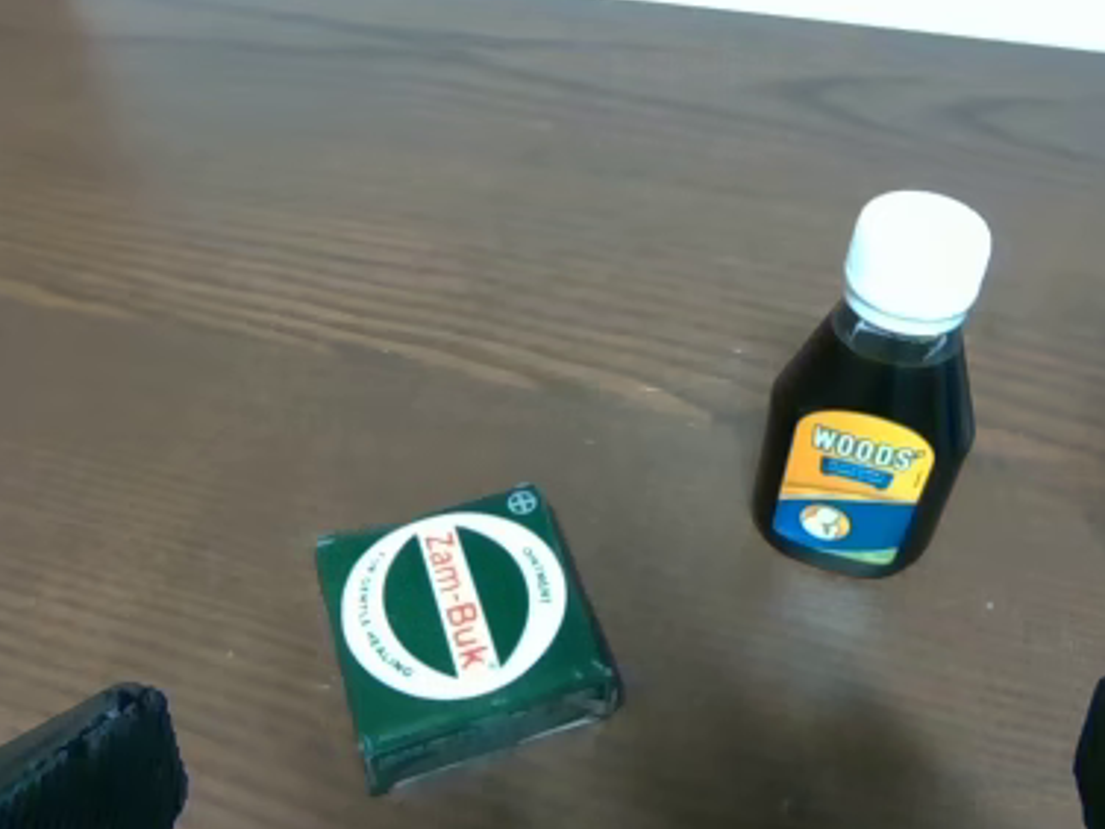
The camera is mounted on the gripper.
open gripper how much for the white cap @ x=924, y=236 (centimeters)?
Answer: 3.0 cm
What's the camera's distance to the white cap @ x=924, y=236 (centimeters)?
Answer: 21.5 cm
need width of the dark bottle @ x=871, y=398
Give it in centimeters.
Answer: 4.6 cm
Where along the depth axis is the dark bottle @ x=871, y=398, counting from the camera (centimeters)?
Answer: 23.6 cm
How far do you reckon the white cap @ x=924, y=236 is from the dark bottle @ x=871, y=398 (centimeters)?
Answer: 4.3 cm
